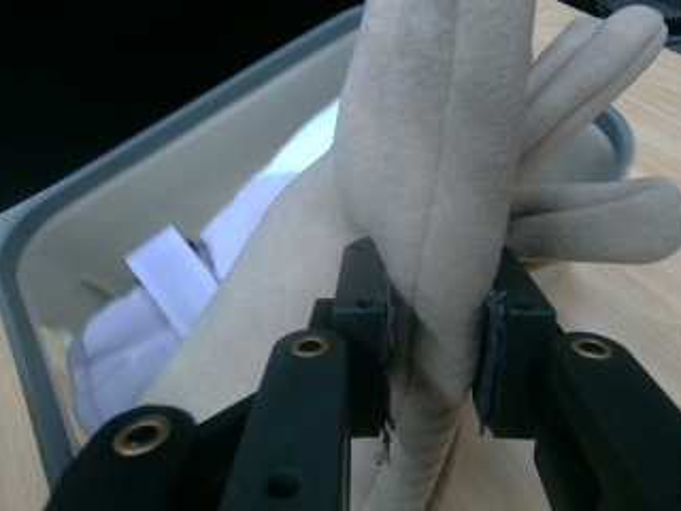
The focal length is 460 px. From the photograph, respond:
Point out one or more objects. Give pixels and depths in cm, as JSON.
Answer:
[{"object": "glove", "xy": [428, 160], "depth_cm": 8.0}]

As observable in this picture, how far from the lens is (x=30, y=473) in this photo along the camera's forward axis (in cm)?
26.3

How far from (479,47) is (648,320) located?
8.74 inches

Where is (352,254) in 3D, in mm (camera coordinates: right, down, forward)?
(3, 0, 95)

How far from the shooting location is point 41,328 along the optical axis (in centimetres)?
23.7

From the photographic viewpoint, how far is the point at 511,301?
76 millimetres

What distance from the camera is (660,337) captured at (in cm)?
22.3

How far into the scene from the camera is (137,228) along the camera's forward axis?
0.930 feet

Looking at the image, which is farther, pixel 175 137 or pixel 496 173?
pixel 175 137

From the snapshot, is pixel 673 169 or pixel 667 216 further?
pixel 673 169

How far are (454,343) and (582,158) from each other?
18.1cm

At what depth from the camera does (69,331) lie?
0.256 m

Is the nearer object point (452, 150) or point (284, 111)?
point (452, 150)

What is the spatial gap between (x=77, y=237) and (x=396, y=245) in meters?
0.239

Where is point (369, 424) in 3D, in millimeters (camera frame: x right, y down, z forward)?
(5, 30, 82)

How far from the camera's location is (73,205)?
262mm

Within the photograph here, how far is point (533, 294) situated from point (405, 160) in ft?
0.108

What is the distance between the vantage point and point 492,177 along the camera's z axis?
0.252 feet
